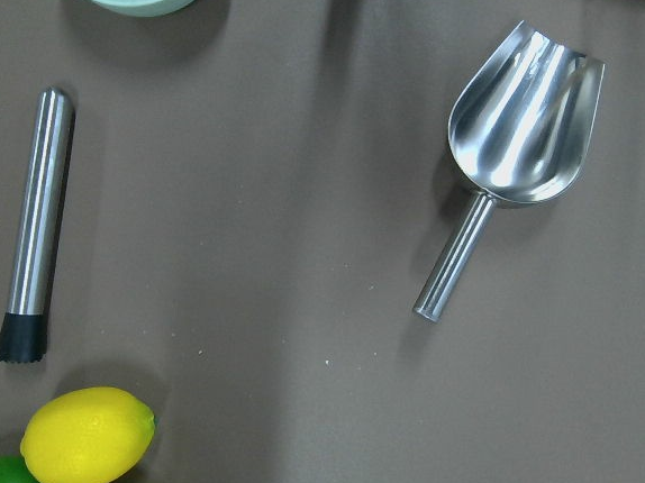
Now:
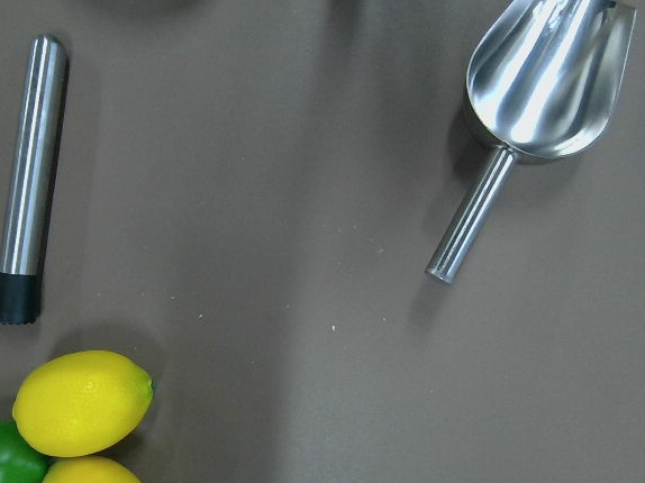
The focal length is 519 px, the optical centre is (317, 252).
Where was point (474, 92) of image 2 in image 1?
[456, 142]
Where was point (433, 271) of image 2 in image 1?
[419, 310]
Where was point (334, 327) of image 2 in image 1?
[327, 361]
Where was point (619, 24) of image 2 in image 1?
[590, 74]
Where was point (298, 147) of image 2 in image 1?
[292, 191]
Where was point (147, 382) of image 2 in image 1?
[150, 417]
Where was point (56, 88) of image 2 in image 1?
[63, 137]
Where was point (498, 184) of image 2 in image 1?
[478, 228]
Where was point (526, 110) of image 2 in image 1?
[505, 155]
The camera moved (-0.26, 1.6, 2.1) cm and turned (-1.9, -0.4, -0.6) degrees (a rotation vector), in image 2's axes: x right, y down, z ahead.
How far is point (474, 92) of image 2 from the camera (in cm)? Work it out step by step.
In image 1: (456, 142)
Lens distortion: small
Corrected for the turn = (456, 142) rotated by (1.9, 0.4, 0.6) degrees = (462, 125)
Parallax in y = 125 - 92 = 33 px
Pixels from centre = 125 - 252 = -127 px
Depth = (focal length × move down - pixels from centre × move ahead) / parallax = (519 × 1.6 - (-127) × 2.1) / 33 = (830.4 - (-266.7)) / 33 = 1097.1 / 33 = 33.2 cm
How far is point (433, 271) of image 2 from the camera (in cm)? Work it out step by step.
In image 1: (419, 310)
Lens distortion: small
Corrected for the turn = (419, 310) rotated by (1.9, 0.4, 0.6) degrees = (422, 294)
Parallax in y = 294 - 271 = 23 px
Pixels from centre = 294 - 252 = 42 px
Depth = (focal length × move down - pixels from centre × move ahead) / parallax = (519 × 1.6 - 42 × 2.1) / 23 = (830.4 - 88.2) / 23 = 742.2 / 23 = 32.3 cm
